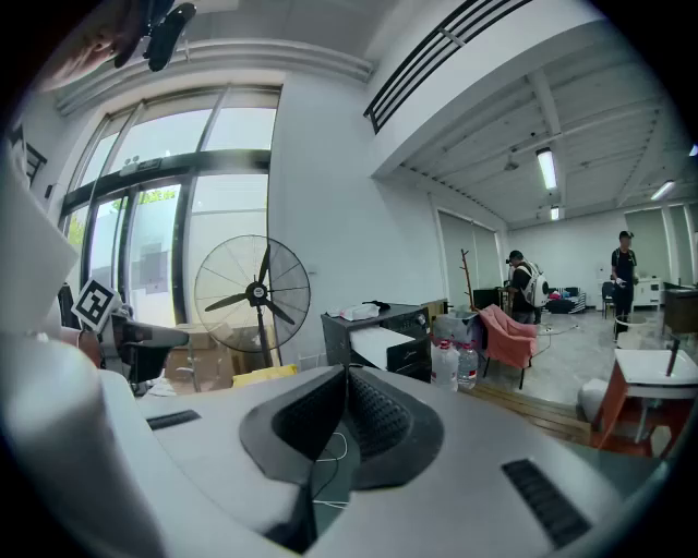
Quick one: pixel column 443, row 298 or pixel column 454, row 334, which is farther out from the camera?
pixel column 443, row 298
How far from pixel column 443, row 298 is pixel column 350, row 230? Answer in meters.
1.71
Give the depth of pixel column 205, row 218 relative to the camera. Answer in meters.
1.36
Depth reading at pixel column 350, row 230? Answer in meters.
1.68
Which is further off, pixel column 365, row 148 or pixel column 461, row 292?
pixel column 461, row 292
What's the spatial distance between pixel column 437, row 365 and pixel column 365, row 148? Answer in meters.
2.63
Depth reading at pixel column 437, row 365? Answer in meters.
1.18
